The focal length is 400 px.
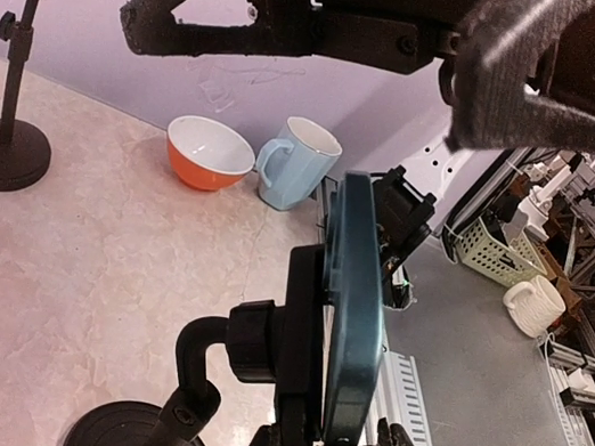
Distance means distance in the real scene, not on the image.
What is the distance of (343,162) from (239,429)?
1.604 ft

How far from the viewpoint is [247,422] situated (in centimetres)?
30.5

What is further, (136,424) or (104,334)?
(104,334)

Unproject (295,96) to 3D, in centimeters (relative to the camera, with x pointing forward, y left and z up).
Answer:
(61.1, 0.4, 19.8)

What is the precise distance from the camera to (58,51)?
0.540 meters

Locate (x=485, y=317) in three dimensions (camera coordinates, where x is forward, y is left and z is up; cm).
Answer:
(63.5, -32.5, -16.3)

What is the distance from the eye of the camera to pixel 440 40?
0.411ft

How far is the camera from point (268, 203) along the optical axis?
21.78 inches

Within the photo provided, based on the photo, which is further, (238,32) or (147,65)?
(147,65)

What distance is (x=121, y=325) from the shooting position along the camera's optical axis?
31.2cm

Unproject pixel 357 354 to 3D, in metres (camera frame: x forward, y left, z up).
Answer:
(0.071, -0.011, -0.024)

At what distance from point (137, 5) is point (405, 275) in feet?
1.803

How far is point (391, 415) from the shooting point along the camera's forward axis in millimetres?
378

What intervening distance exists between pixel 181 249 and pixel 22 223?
0.554ft

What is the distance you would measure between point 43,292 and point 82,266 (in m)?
0.048

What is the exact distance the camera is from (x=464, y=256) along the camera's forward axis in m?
0.726

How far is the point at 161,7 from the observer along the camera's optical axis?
10.1 centimetres

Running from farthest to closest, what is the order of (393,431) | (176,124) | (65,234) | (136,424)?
1. (176,124)
2. (65,234)
3. (136,424)
4. (393,431)

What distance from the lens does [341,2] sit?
139 millimetres

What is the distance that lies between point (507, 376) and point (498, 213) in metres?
0.395

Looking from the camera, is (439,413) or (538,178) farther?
(538,178)

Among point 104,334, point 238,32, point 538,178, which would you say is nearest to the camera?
point 238,32

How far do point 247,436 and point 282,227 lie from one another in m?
0.288
